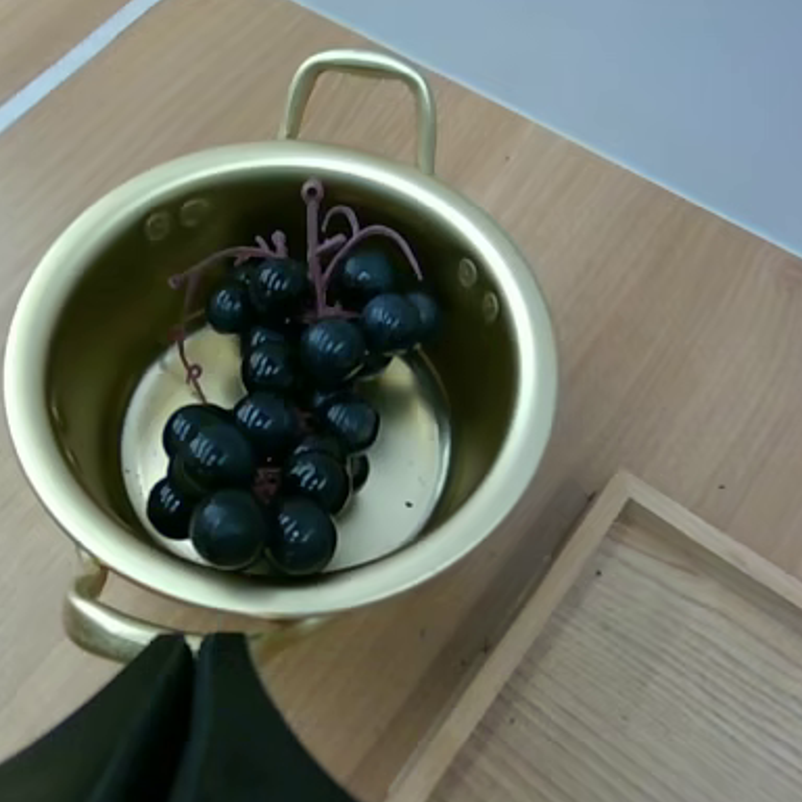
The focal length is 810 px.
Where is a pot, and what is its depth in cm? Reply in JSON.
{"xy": [97, 379], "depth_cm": 28.9}
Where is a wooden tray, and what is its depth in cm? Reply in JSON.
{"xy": [690, 752], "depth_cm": 25.0}
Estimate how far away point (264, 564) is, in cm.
22.0
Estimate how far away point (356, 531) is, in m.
0.289
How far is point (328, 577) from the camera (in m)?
0.209
